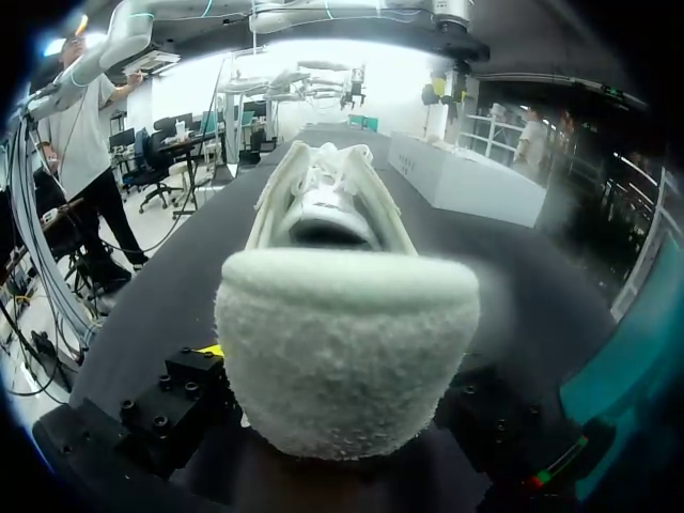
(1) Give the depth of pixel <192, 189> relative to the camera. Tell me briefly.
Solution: From the viewpoint of this photo, pixel <192, 189> is 168.7 cm away.
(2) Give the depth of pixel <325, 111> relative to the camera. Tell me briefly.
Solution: From the viewpoint of this photo, pixel <325, 111> is 344.3 cm away.
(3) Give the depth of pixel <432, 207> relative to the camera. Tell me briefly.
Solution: From the viewpoint of this photo, pixel <432, 207> is 35.6 cm away.
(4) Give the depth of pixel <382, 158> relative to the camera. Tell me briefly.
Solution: From the viewpoint of this photo, pixel <382, 158> is 69.2 cm away.
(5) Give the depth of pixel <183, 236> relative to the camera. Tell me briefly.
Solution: From the viewpoint of this photo, pixel <183, 236> is 23.6 cm away.
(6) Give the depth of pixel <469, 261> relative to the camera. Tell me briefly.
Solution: From the viewpoint of this photo, pixel <469, 261> is 23.2 cm away.
